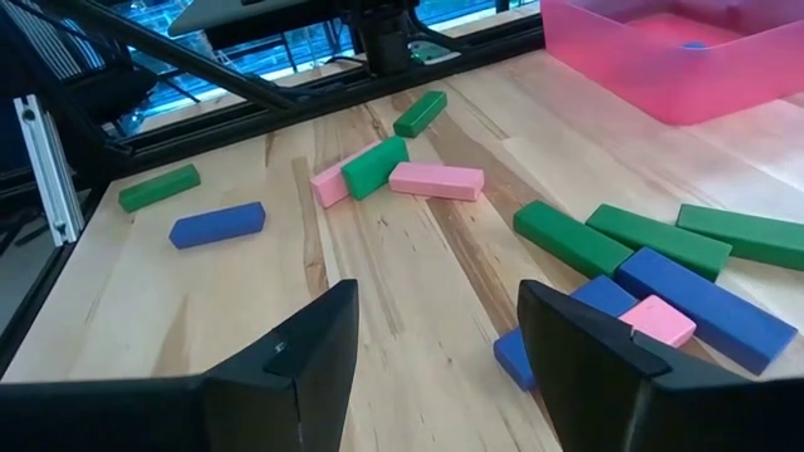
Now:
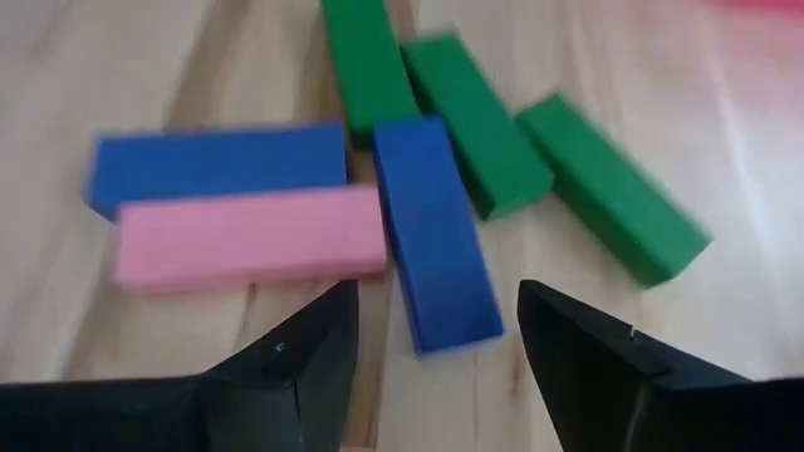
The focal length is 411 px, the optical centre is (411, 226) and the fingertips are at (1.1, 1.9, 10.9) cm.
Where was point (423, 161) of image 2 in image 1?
[665, 270]
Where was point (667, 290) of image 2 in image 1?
out of view
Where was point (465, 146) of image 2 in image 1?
[673, 252]
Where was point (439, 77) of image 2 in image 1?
[622, 228]
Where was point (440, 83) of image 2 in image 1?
[626, 230]
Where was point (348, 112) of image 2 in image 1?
[600, 268]
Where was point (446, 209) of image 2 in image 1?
[699, 286]
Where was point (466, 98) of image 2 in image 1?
[647, 230]
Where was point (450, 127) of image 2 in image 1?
[655, 248]
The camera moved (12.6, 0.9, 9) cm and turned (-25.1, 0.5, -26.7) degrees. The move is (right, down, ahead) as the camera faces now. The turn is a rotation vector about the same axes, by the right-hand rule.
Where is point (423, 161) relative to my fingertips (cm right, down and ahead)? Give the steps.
In image 1: (665, 270)
Lens distortion: small
Corrected for the turn = (665, 270) rotated by (25.1, -0.5, 26.7) degrees = (652, 203)
Shift in x = 652 - 423 = 229 px
Pixels from centre = 652 - 411 = 241 px
Depth = (focal length × move right - pixels from centre × move ahead) / shift = (411 × 12.6 - 241 × 9) / 229 = (5178.6 - 2169) / 229 = 3009.6 / 229 = 13.1 cm
Right of the camera = (x - centre x) × depth / focal length = (423 - 411) × 13.1 / 411 = 0.4 cm
Down from the camera = (y - centre y) × depth / focal length = (161 - 226) × 13.1 / 411 = -2.1 cm
From the fingertips = (right, down, depth) - fingertips = (0.4, -2.1, 13.1) - (1.1, 1.9, 10.9) = (-0.7, -4.0, 2.2) cm
Between the fingers? no
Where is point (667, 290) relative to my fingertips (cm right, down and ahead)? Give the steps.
In image 1: out of view, so can't triangulate
Depth by eye ≈ 13.9 cm
Right of the camera = (x - centre x) × depth / focal length = (667 - 411) × 13.9 / 411 = 8.7 cm
Down from the camera = (y - centre y) × depth / focal length = (290 - 226) × 13.9 / 411 = 2.2 cm
From the fingertips = (right, down, depth) - fingertips = (8.7, 2.2, 13.9) - (1.1, 1.9, 10.9) = (7.6, 0.3, 3.0) cm
Between the fingers? no
